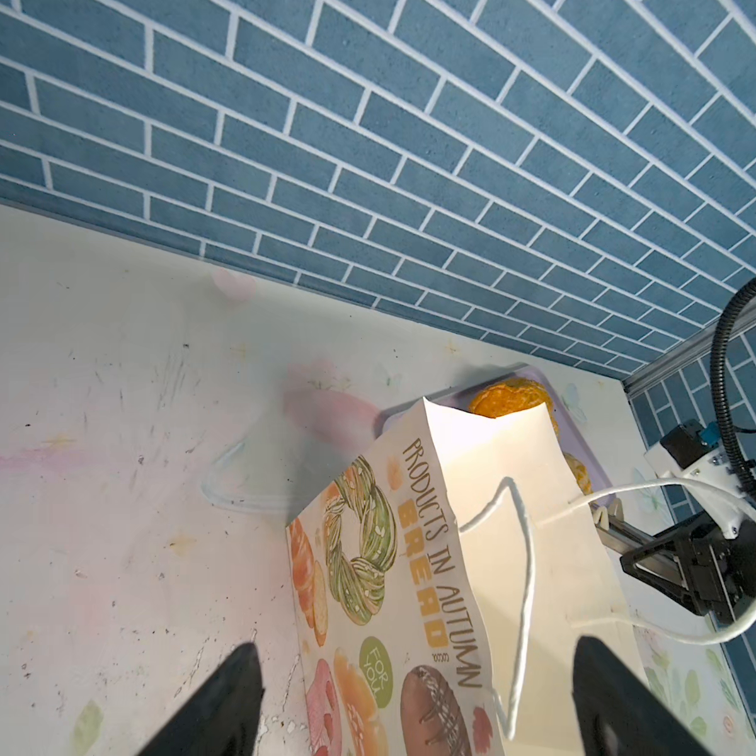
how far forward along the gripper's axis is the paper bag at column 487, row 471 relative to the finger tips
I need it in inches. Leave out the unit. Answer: 6.6
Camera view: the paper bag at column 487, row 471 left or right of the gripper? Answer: right
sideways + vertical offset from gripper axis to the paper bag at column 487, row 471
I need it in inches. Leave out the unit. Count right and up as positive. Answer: 1.9, -2.8
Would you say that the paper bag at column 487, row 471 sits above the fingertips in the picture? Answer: yes
